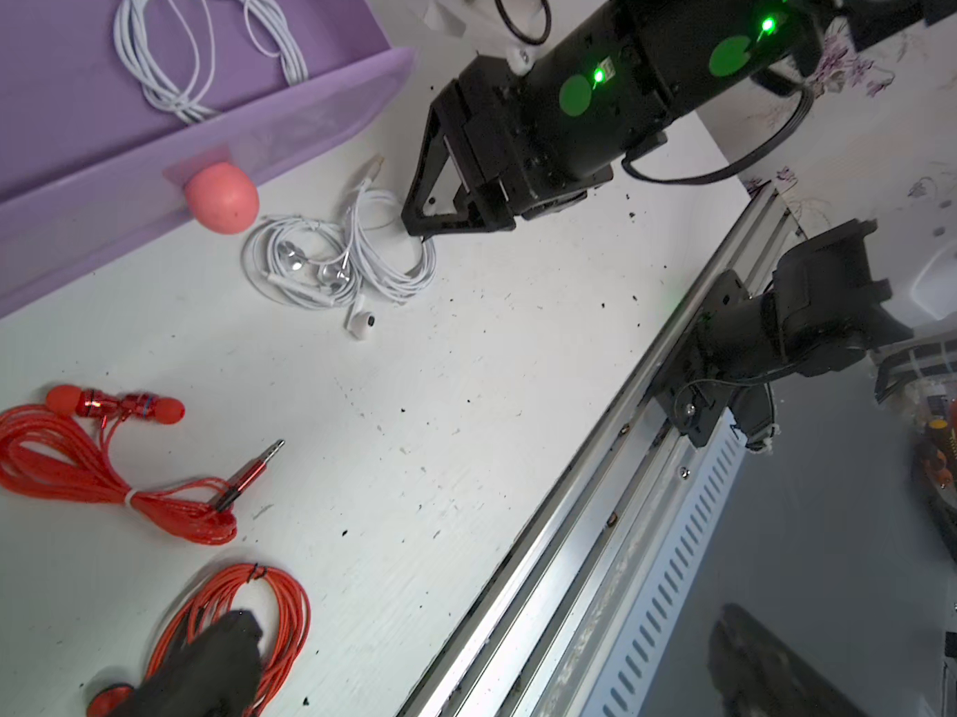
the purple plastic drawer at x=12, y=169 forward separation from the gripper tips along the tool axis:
10.6 centimetres
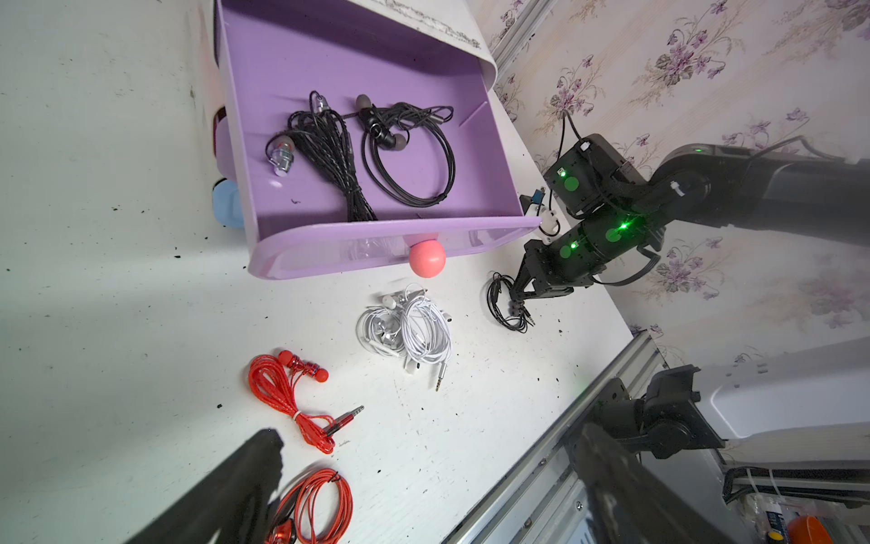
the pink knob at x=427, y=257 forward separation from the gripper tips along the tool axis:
10.9 centimetres
